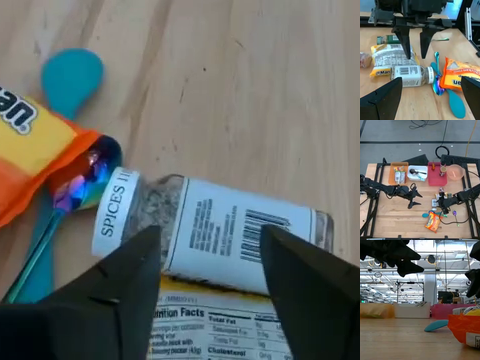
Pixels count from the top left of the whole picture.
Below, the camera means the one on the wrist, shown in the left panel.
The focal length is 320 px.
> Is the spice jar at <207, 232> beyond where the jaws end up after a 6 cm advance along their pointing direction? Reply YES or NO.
NO
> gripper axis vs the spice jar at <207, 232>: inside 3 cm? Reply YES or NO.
YES
